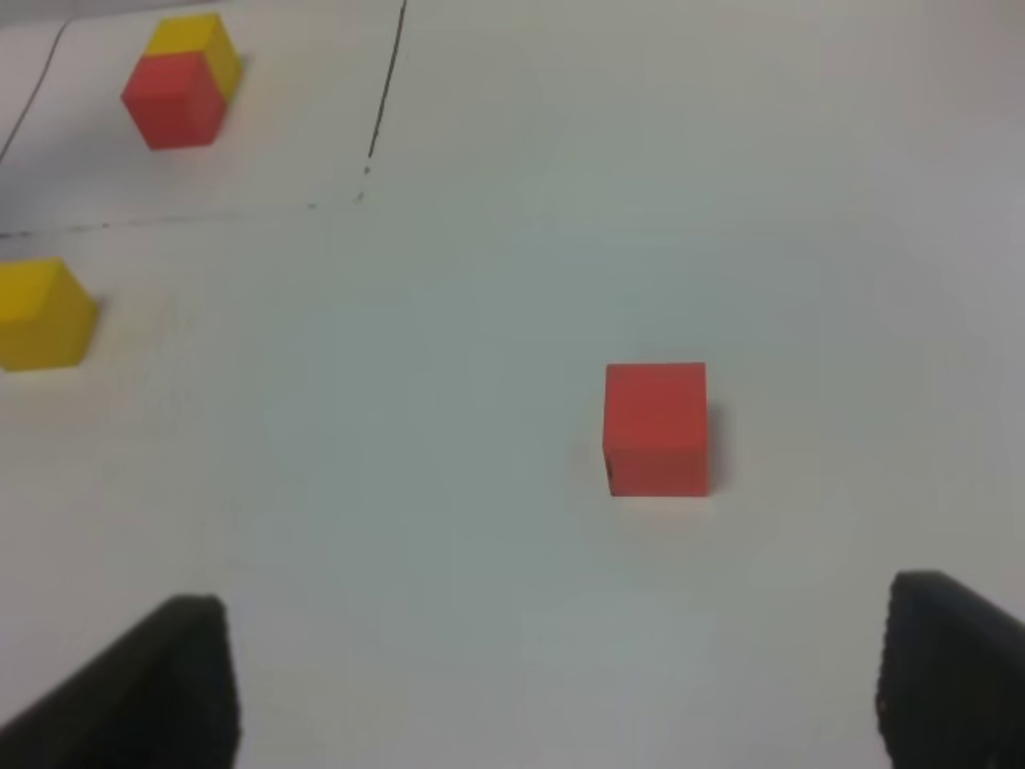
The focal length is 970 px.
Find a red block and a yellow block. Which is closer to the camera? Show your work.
Red block: at (657, 426), depth ≈ 37.6 cm
Yellow block: at (40, 313), depth ≈ 47.3 cm
Depths: 37.6 < 47.3
Closer to the camera: red block
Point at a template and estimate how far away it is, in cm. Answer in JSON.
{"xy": [181, 82], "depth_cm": 57.0}
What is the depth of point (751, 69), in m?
0.57
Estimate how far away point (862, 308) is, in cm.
44.7
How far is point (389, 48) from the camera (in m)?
0.63
